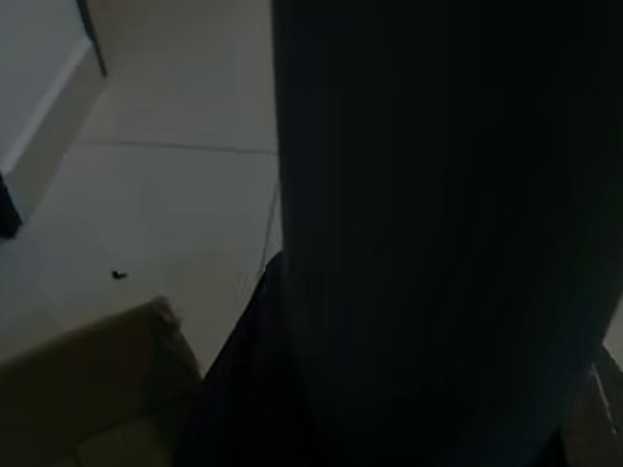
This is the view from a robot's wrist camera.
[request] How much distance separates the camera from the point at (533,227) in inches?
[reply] 2.2 inches
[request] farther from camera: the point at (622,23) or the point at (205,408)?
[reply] the point at (205,408)
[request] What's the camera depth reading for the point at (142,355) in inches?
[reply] 29.9 inches
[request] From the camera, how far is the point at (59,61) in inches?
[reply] 44.7 inches
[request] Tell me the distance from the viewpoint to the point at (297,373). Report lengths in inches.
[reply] 2.7 inches
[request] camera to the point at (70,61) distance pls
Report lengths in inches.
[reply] 45.8 inches
